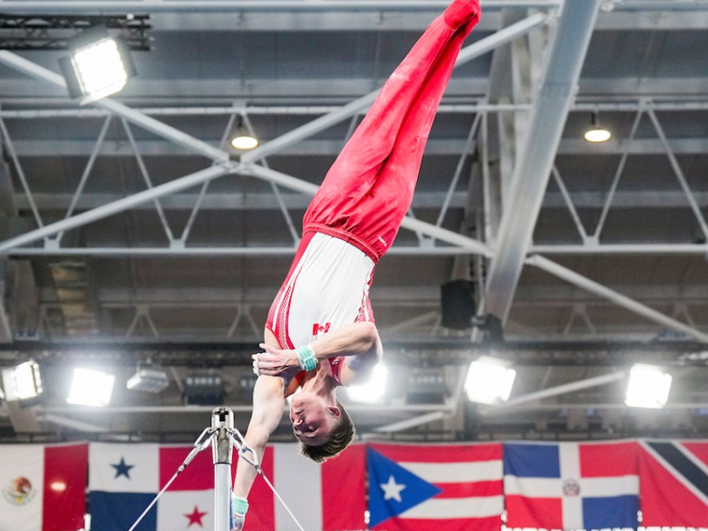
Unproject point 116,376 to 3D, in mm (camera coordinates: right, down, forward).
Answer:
(-2686, 1251, 13254)

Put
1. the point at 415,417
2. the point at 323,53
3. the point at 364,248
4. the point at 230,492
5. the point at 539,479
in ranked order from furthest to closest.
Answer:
the point at 415,417 > the point at 539,479 > the point at 323,53 > the point at 364,248 > the point at 230,492

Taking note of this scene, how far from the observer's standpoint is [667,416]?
21.3 meters

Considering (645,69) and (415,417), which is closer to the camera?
(645,69)

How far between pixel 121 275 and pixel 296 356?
12236 mm

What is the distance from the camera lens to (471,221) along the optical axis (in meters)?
14.0

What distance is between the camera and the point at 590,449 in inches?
555

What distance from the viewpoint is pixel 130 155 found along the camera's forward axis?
13.0 metres

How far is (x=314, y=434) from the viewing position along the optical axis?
3.91m

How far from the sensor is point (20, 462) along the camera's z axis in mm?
13488

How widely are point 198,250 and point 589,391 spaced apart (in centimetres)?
991

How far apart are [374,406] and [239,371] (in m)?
3.09

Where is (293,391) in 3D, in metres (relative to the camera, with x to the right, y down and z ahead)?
(-0.21, 0.44, 4.11)

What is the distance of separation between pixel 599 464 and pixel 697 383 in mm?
6463

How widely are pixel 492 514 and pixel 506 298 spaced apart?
288 centimetres

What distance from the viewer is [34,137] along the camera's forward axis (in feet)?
42.3

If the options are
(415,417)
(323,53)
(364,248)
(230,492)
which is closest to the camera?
(230,492)

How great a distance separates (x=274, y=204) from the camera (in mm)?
13796

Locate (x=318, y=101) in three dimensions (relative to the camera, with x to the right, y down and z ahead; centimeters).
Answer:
(-36, -167, 1209)

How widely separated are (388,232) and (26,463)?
10.1 m

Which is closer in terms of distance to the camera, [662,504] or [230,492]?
[230,492]

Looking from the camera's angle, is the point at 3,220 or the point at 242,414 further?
the point at 242,414

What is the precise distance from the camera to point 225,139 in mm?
11261
